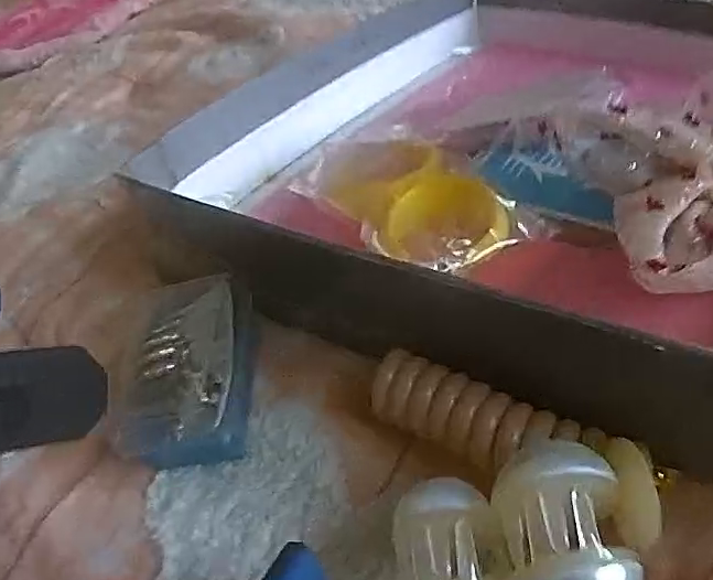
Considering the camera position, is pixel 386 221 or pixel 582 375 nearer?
pixel 582 375

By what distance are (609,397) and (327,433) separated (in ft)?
0.228

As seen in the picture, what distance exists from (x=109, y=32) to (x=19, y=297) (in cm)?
46.1

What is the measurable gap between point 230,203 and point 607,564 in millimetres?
191

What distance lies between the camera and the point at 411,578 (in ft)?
0.366

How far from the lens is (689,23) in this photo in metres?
0.270

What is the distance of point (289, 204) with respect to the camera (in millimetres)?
239

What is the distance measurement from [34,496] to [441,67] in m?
0.255

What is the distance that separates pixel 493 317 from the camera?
13.2cm

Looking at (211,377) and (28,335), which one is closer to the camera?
(211,377)

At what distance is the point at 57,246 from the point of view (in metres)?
0.265

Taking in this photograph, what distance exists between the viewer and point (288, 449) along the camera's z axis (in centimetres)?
16.2

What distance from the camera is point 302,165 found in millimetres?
265

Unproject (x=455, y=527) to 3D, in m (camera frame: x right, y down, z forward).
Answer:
(0.016, 0.041, 0.112)

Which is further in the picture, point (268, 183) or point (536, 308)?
point (268, 183)

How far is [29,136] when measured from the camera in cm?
40.3

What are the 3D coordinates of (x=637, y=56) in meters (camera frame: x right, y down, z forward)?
(0.126, -0.115, 0.288)

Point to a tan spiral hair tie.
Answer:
(456,410)
